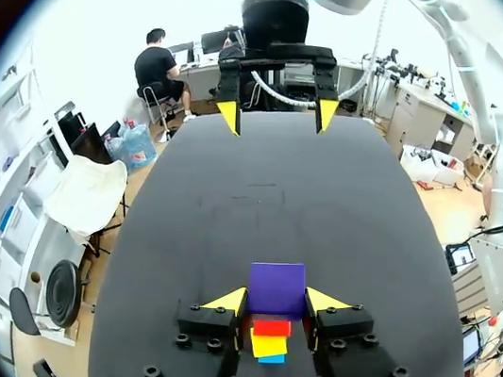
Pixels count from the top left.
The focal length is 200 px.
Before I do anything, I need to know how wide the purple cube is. roughly 30 mm
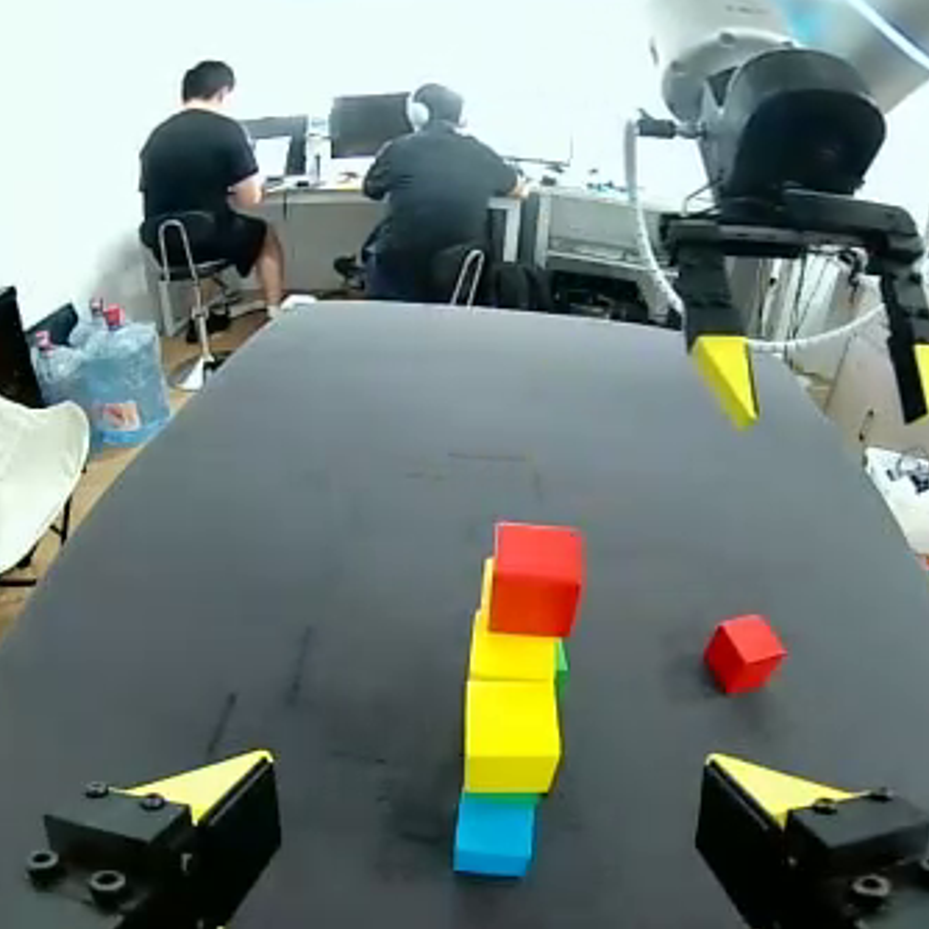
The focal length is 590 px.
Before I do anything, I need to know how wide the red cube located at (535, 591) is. roughly 30 mm
